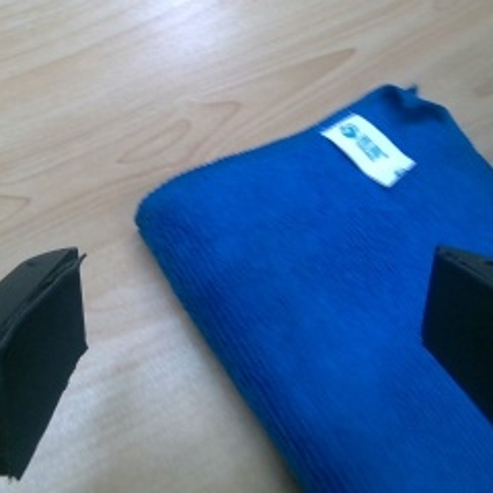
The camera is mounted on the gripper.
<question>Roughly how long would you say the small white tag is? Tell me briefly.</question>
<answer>1.3 inches end to end.</answer>
